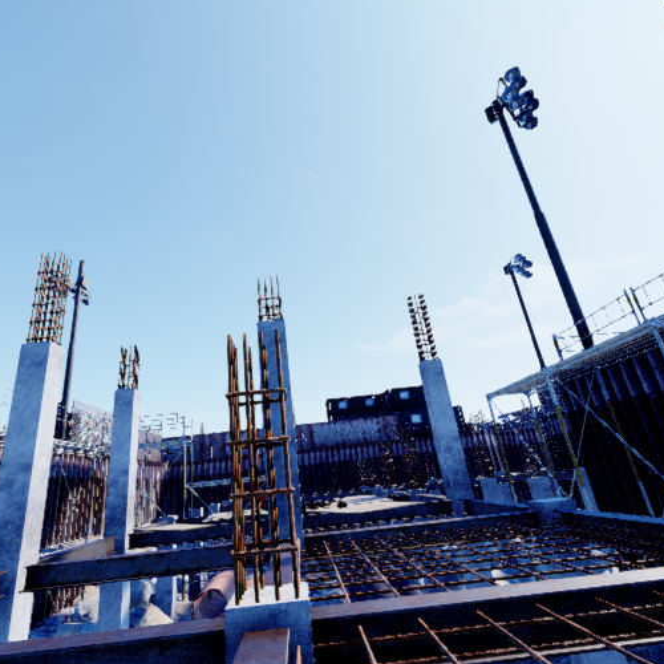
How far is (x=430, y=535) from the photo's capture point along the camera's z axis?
8.37 meters

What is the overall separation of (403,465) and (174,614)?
78.9 ft

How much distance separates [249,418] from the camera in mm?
3653

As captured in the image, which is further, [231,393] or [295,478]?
[295,478]

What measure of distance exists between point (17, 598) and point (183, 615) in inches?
501

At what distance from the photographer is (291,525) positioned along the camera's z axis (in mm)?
3427

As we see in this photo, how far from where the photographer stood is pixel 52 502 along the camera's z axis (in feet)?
60.6

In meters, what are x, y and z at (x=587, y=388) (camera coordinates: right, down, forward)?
(7.67, 1.63, 13.84)

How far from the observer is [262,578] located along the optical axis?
145 inches

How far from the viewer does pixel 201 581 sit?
62.5 feet

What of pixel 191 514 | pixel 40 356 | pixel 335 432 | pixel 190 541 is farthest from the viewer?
pixel 335 432

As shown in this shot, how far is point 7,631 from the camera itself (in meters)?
7.09

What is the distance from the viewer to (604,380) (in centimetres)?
1297

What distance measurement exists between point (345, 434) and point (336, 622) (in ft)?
123

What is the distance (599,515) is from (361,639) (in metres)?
5.62

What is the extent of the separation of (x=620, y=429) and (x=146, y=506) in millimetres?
29279

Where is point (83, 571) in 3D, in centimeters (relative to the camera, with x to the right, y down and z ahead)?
(-450, 427, 768)

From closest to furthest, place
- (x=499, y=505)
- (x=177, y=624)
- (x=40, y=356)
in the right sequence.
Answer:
(x=177, y=624) → (x=40, y=356) → (x=499, y=505)

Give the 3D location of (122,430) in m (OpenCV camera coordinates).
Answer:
(-6.51, 3.01, 12.93)

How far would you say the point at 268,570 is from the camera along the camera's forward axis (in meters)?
5.27

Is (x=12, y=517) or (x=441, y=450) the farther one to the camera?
(x=441, y=450)

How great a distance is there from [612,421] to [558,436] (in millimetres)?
18159

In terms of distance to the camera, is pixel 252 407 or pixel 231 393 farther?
pixel 252 407
